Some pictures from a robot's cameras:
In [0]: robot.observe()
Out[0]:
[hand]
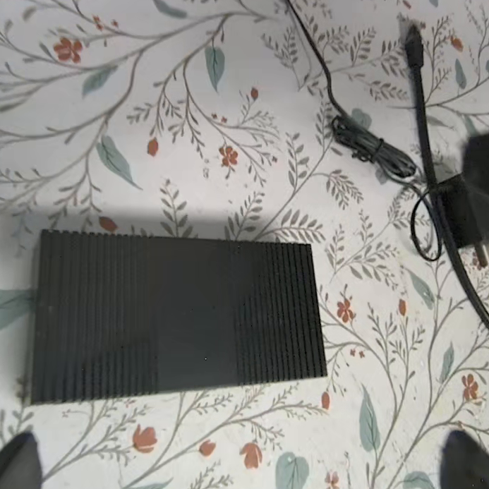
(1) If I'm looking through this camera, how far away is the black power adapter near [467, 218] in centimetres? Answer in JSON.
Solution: {"answer_cm": 34.6}
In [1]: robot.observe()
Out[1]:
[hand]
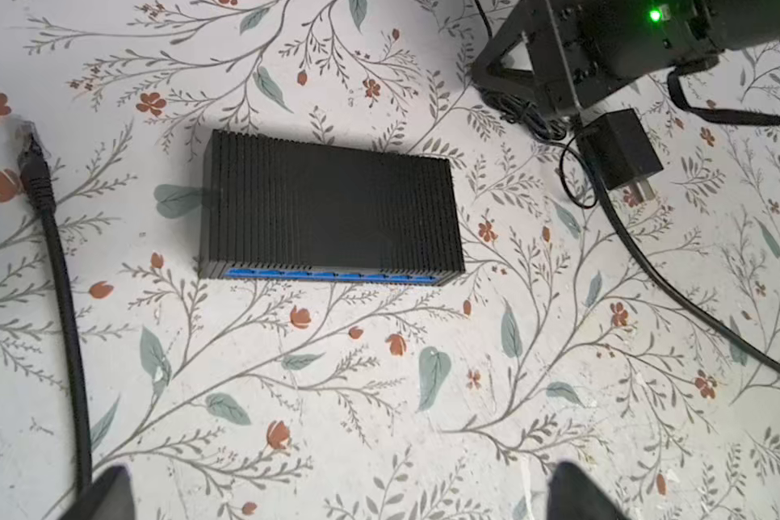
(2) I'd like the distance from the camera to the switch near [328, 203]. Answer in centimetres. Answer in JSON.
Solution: {"answer_cm": 28.8}
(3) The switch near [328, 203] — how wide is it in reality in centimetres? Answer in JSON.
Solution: {"answer_cm": 6.9}
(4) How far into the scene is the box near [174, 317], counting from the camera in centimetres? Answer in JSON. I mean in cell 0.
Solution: {"answer_cm": 21.9}
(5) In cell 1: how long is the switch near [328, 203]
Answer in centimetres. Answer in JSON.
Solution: {"answer_cm": 14.4}
